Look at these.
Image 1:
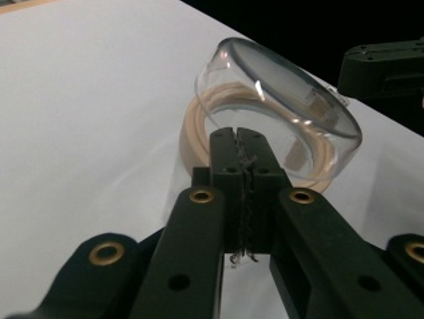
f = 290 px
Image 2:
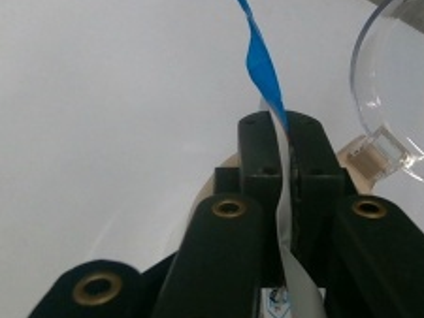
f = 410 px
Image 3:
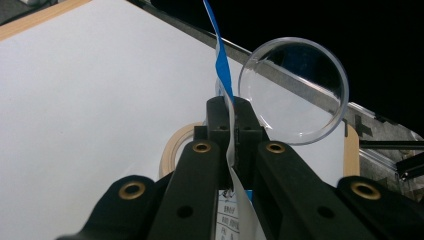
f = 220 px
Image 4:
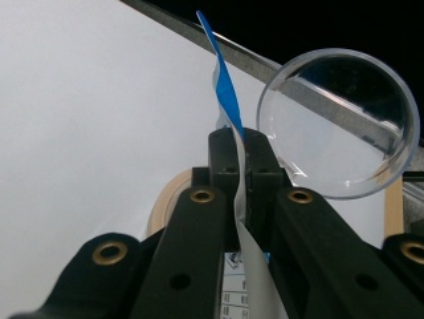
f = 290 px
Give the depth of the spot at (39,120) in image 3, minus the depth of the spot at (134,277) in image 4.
18.6 centimetres
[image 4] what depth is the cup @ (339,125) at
16.0 centimetres
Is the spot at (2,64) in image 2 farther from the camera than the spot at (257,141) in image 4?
Yes
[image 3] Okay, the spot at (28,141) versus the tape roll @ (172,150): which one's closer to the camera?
The tape roll @ (172,150)
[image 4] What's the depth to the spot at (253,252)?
8.8 centimetres
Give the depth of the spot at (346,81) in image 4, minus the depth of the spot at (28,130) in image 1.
-8.1 centimetres
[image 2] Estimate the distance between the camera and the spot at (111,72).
26.3 centimetres
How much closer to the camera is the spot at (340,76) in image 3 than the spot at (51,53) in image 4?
16.6 centimetres
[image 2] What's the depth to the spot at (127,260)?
22.4 centimetres
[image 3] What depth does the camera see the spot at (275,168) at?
6.8 centimetres
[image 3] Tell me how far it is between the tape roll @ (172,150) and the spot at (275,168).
11.0 centimetres
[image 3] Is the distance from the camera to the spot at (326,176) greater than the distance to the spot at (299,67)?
Yes
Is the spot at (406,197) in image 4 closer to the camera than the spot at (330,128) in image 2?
No
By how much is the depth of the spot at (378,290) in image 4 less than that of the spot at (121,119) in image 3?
22.3 centimetres
